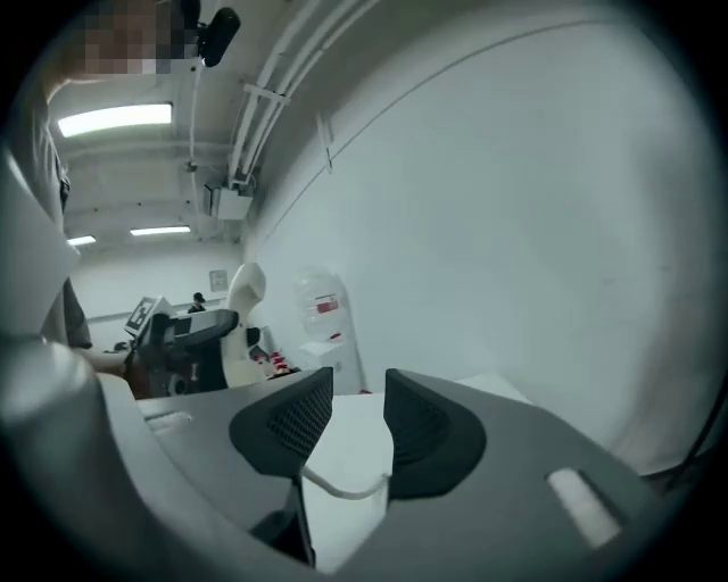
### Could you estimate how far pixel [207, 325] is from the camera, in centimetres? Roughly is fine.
About 15 centimeters

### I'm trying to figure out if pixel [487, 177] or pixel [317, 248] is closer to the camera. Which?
Pixel [487, 177]

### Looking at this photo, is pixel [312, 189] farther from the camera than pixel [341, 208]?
Yes

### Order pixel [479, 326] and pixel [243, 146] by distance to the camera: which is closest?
Pixel [479, 326]

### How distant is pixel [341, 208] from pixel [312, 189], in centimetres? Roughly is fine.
About 47 centimeters

